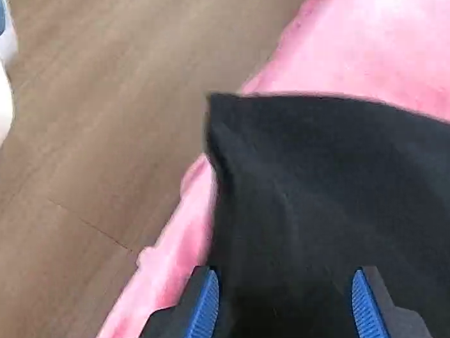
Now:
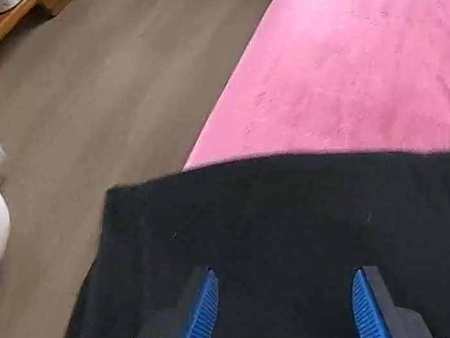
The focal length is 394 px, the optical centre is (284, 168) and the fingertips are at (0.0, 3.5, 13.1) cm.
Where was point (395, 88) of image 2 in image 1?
[448, 78]
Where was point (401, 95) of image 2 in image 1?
out of view
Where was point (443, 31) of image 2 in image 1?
out of view
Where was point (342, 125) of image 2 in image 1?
[411, 94]
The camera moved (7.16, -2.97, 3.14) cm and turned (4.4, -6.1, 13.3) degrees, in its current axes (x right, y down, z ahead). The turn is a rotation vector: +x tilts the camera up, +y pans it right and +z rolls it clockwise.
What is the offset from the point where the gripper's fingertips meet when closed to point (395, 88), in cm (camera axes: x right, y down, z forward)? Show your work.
Match in image 1: (448, 78)
Lens distortion: too large to triangulate
Depth by eye: about 25.3 cm
Right of the camera: about 7.5 cm
Down from the camera: about -5.4 cm
From the fingertips = (right, down, depth) - fingertips = (7.5, -5.4, 25.3) - (0.0, 3.5, 13.1) = (7.5, -8.9, 12.2) cm
Between the fingers? no
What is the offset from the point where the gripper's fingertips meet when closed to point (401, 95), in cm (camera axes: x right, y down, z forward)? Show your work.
Match in image 1: out of view, so can't triangulate
Depth by eye: about 25.1 cm
Right of the camera: about 7.8 cm
Down from the camera: about -4.9 cm
From the fingertips = (right, down, depth) - fingertips = (7.8, -4.9, 25.1) - (0.0, 3.5, 13.1) = (7.8, -8.4, 12.0) cm
Between the fingers? no
